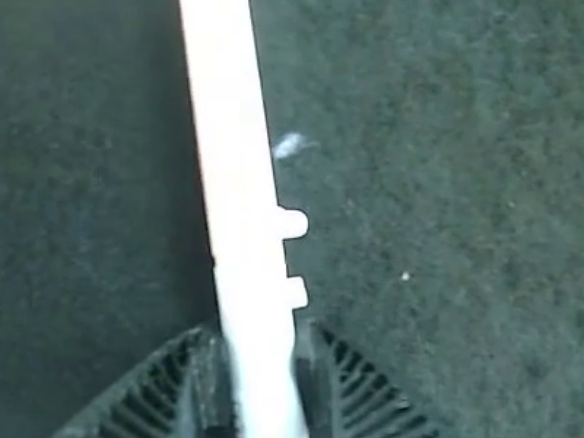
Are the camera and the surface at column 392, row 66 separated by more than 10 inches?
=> No
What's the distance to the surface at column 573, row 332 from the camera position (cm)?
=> Approx. 15.0 centimetres
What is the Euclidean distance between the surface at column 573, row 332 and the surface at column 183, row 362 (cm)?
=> Approx. 9.0 centimetres
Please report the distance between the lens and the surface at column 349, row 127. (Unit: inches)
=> Approx. 6.0 inches
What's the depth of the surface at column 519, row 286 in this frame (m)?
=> Approx. 0.150 metres
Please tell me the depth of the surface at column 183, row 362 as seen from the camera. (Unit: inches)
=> Approx. 4.7 inches
